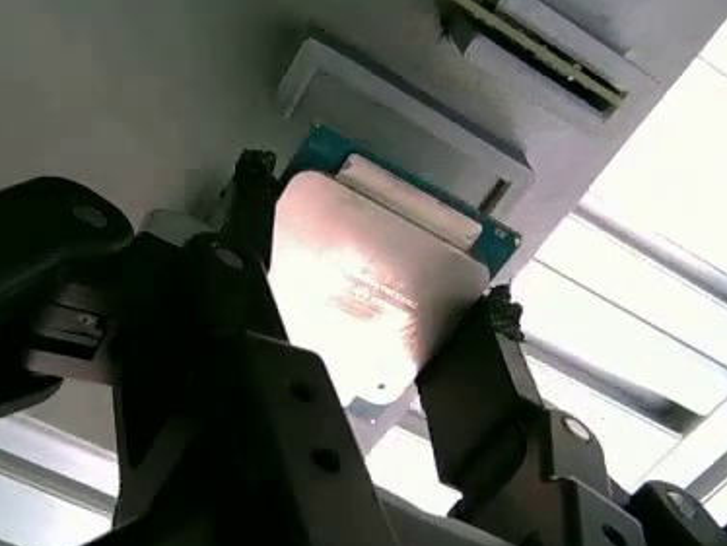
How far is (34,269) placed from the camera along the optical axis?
91 millimetres

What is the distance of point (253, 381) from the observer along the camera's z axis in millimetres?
82

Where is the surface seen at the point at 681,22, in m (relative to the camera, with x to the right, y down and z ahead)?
(0.066, -0.052, 0.169)

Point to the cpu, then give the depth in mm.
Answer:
(366,294), 146 mm

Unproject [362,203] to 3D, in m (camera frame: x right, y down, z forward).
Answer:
(0.000, -0.012, 0.137)

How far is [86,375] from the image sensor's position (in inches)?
4.01

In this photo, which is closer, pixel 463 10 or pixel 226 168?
pixel 463 10

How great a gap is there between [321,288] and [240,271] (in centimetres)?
3.8

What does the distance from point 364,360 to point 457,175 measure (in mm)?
47

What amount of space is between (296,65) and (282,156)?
0.027 metres

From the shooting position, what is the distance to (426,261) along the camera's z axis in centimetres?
14.3

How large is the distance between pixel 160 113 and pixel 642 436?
0.538 feet

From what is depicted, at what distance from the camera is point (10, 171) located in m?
0.180

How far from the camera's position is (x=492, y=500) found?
0.117 meters

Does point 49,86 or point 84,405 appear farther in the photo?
point 84,405

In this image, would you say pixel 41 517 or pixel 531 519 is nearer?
pixel 531 519

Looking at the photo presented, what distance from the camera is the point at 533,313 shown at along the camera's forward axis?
8.31 inches

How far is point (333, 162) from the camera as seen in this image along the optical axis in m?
0.136
